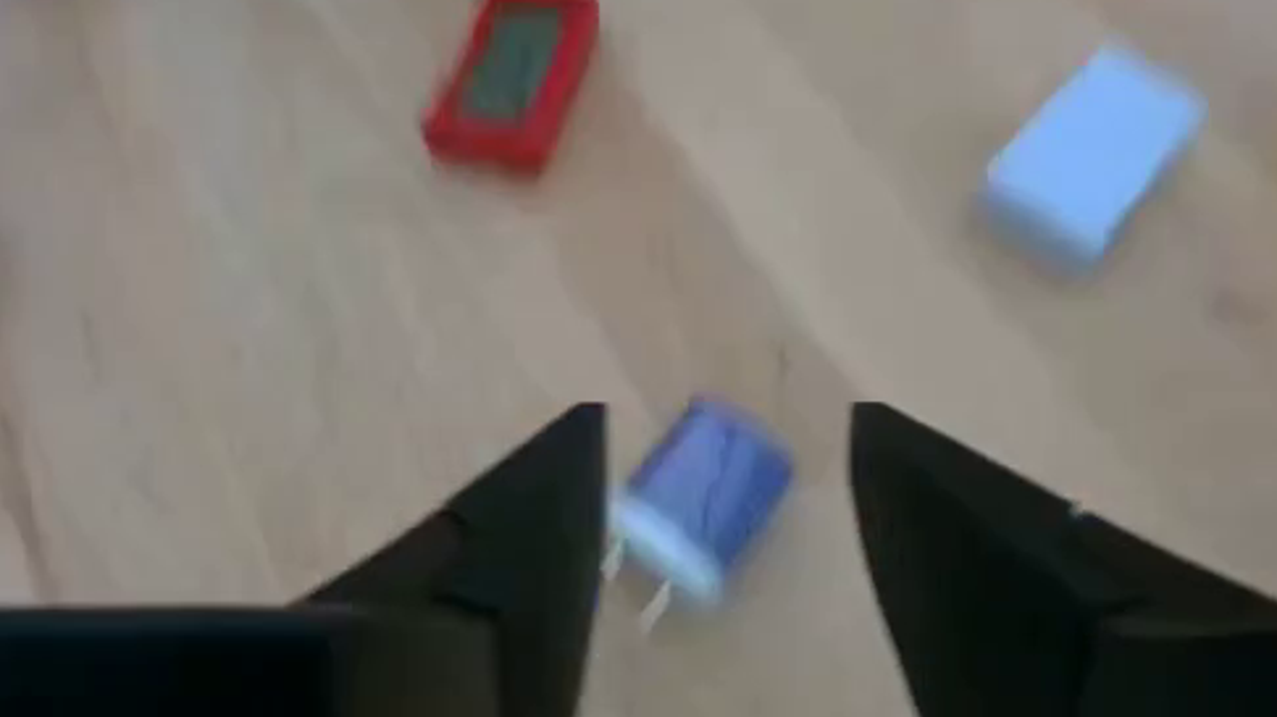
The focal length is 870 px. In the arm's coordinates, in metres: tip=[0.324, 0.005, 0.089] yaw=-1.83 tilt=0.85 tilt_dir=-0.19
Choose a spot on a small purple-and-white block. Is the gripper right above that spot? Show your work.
Small purple-and-white block: at (702, 487)
Where the gripper would land: (734, 557)
Error right in the image: about -0.006 m
Error up in the image: about 0.014 m
Image right, in the arm's axes = (cos(yaw), sin(yaw)) = (cos(-1.83), sin(-1.83)) = (-0.256, -0.967)
Image up, in the arm's axes = (-sin(yaw), cos(yaw)) = (0.967, -0.256)
Move = error right * image right + error up * image up = -0.006 * (-0.256, -0.967) + 0.014 * (0.967, -0.256) = (0.015, 0.002) m
Goal = tip + move = (0.324, 0.005) + (0.015, 0.002) = (0.339, 0.007) m
Distance to move = sqrt(0.015^2 + 0.002^2) = 0.015 m
Lined up (within 0.02 m)? 0.015 < 0.02, so yes
